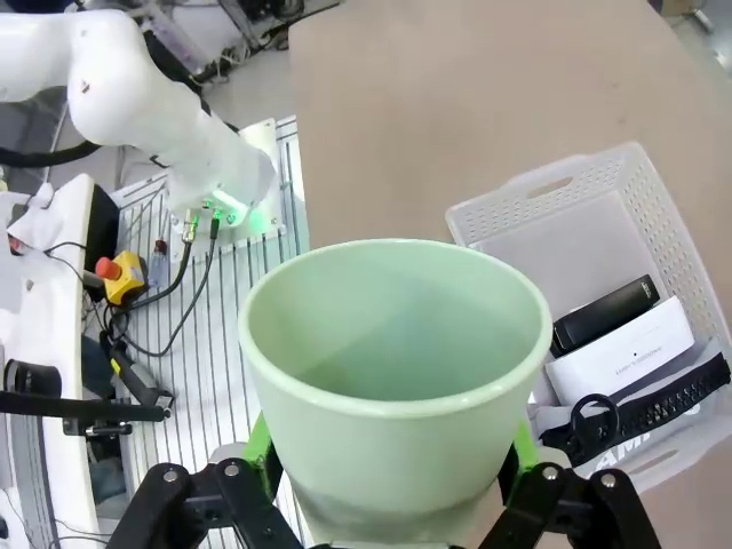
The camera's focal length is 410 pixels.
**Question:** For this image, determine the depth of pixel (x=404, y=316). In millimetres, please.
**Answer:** ~141 millimetres

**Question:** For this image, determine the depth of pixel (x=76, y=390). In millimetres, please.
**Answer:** ~598 millimetres

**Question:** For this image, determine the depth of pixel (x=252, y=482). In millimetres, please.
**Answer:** ~93 millimetres

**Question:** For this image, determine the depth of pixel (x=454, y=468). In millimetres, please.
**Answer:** ~82 millimetres

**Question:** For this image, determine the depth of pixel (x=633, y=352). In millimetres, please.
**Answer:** ~284 millimetres

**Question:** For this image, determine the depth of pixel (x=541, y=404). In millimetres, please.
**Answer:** ~340 millimetres

